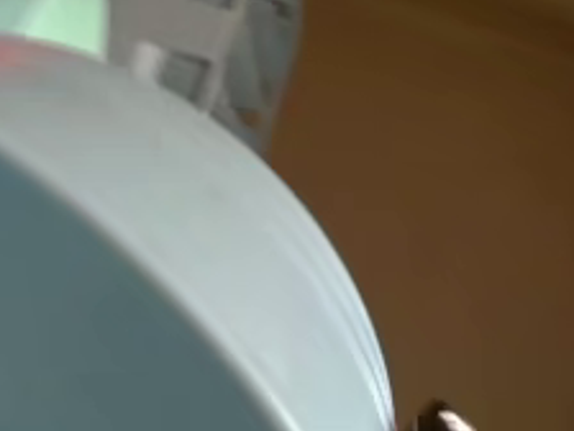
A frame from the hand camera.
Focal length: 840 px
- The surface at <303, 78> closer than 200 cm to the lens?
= Yes
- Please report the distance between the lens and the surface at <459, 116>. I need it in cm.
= 94.2
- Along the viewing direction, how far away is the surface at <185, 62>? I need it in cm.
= 51.3
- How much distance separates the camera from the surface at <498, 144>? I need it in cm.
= 94.2
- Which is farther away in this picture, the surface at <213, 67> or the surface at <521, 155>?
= surface at <521, 155>
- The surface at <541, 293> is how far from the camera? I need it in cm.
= 95.6
